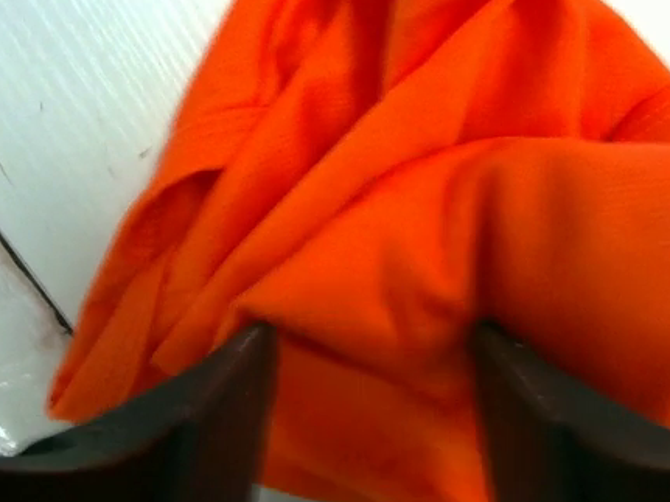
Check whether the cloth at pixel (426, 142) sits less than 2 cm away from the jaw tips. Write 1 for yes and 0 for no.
0

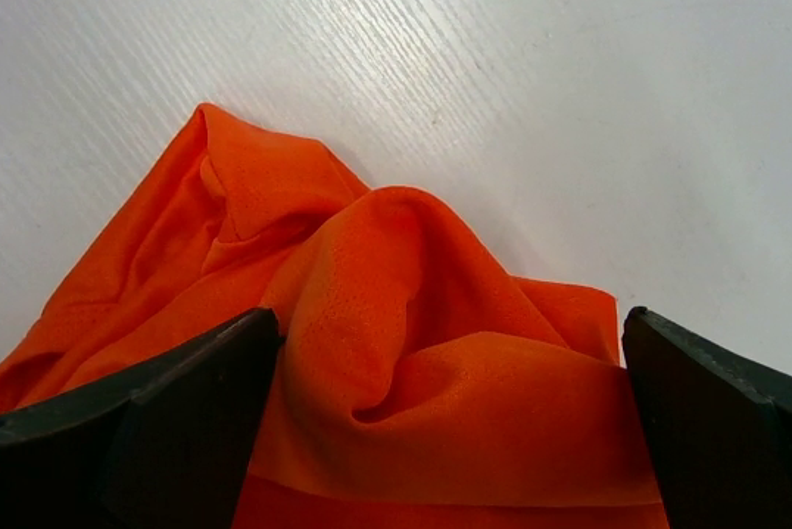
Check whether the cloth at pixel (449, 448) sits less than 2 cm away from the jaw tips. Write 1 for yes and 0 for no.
0

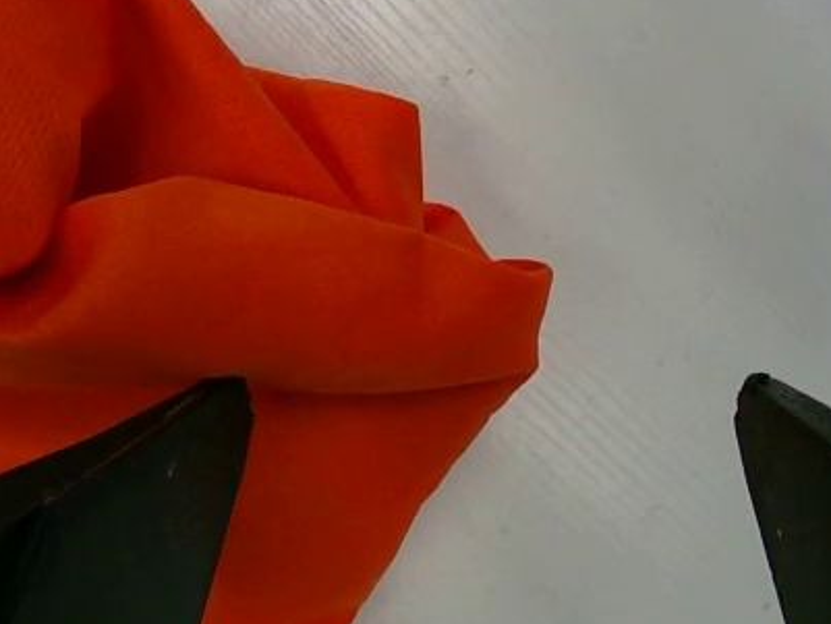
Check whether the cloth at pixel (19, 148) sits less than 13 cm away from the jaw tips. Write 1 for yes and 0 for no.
1

